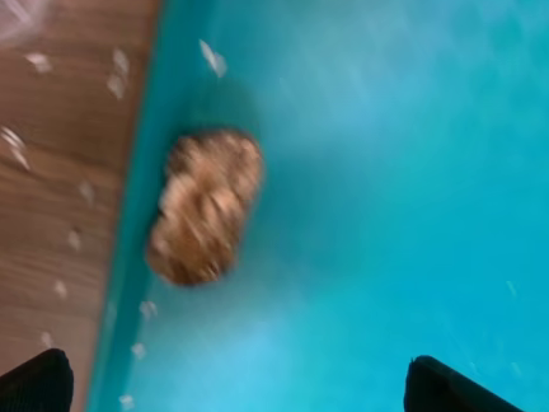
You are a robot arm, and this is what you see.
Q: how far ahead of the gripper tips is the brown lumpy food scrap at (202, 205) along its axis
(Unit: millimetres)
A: Around 75 mm forward.
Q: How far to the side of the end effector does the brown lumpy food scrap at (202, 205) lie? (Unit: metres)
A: Looks like 0.014 m to the left.
